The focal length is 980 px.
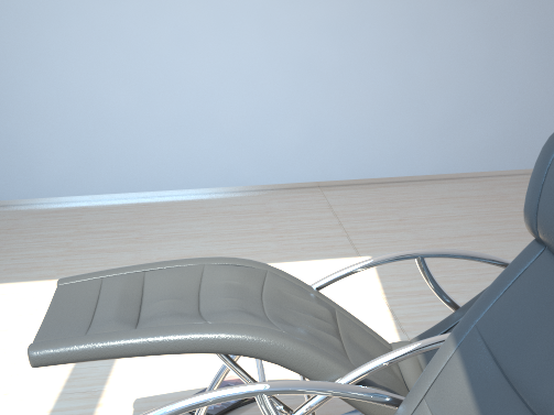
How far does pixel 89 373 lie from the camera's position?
13.6 feet

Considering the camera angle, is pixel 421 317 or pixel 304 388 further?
pixel 421 317

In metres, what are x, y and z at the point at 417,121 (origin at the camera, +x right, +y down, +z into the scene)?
(1.07, -0.65, 7.35)

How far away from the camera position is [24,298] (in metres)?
5.15

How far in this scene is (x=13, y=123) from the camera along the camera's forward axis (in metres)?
7.12

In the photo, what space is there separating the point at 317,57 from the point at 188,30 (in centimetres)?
95

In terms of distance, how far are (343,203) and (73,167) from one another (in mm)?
1973

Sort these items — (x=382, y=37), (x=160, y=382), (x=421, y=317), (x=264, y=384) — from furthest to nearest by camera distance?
(x=382, y=37), (x=421, y=317), (x=160, y=382), (x=264, y=384)

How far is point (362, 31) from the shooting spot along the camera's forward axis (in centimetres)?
716

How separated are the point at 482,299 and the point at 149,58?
523cm

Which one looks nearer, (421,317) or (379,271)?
(421,317)

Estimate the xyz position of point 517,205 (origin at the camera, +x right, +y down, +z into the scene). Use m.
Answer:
(1.64, -0.01, 6.56)

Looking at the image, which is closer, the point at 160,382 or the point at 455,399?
the point at 455,399

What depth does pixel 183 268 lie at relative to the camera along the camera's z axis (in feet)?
10.1

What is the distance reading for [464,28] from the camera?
721 centimetres

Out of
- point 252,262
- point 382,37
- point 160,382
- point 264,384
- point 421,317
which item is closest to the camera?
point 264,384

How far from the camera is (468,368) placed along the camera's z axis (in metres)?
2.11

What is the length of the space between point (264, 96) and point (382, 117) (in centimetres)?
90

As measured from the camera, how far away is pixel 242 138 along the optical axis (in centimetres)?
727

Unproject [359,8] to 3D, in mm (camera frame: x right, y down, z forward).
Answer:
(605, -1468, 7118)

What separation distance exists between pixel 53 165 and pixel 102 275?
4301mm

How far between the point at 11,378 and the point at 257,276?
1564mm

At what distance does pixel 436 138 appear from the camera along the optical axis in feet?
24.3
